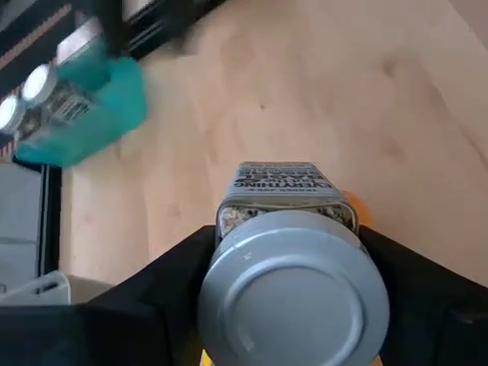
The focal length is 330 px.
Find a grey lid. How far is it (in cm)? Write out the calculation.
Location: (294, 310)
Edges: (201, 288), (384, 288)
Apparent size = 384 - 201 = 183 px
Real size ≈ 4.0 cm
Depth = focal length · real size / apparent size = 330 · 4.0 / 183 = 7.2 cm
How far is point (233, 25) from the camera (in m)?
0.429
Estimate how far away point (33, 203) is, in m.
2.043
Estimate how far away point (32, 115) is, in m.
0.412
